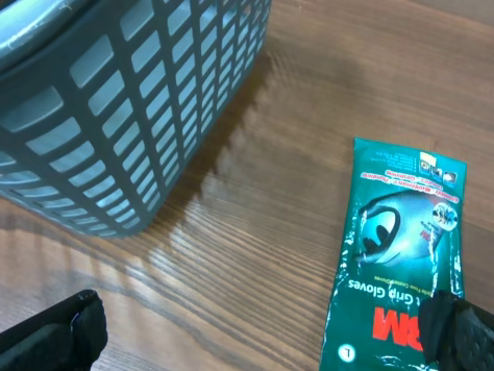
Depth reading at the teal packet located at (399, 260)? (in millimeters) 355 millimetres
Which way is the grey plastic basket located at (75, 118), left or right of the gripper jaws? Left
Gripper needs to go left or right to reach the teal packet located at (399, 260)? Right
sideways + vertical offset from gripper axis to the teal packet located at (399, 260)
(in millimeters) Right: 139 millimetres, then down: 152 millimetres
